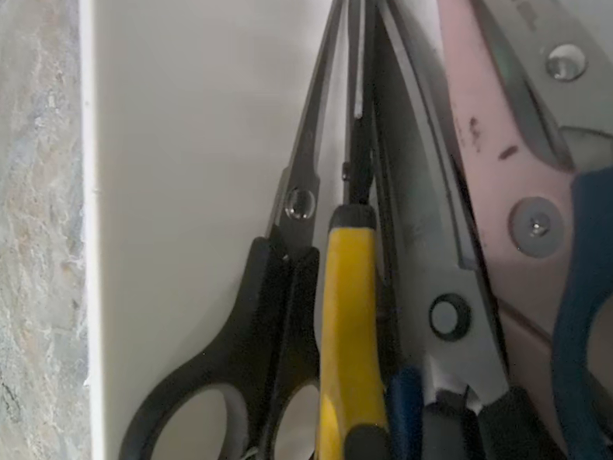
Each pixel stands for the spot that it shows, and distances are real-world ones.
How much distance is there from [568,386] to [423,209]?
4.5 cm

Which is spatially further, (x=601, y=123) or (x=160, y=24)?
(x=160, y=24)

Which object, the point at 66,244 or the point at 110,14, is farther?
the point at 66,244

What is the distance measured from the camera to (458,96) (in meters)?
0.112

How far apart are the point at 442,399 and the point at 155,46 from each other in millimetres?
92

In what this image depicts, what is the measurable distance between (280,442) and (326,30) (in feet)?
0.329

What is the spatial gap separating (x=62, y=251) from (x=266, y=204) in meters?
0.152

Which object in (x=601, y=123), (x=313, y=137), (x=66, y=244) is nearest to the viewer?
(x=601, y=123)

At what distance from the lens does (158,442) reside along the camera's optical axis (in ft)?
0.397

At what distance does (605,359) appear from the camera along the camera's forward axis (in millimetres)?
92

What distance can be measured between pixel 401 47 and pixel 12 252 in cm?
23.6

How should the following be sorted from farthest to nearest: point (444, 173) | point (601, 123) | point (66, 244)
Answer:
point (66, 244)
point (444, 173)
point (601, 123)

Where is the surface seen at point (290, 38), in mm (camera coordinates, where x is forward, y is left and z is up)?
(136, 3, 47)

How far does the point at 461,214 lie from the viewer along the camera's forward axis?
0.362ft

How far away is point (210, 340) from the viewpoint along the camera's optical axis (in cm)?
13.0

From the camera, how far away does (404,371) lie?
11.4cm

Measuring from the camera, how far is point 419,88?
0.119 metres

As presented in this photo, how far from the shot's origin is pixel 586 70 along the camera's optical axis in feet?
0.310

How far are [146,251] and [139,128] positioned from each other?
0.080 feet

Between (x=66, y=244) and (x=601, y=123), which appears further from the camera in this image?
(x=66, y=244)

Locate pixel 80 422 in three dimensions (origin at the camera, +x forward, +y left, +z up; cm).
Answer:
(25.7, 10.1, -8.1)

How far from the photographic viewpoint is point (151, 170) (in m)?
0.116

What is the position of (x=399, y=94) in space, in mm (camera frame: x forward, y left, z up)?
(122, -23, 30)
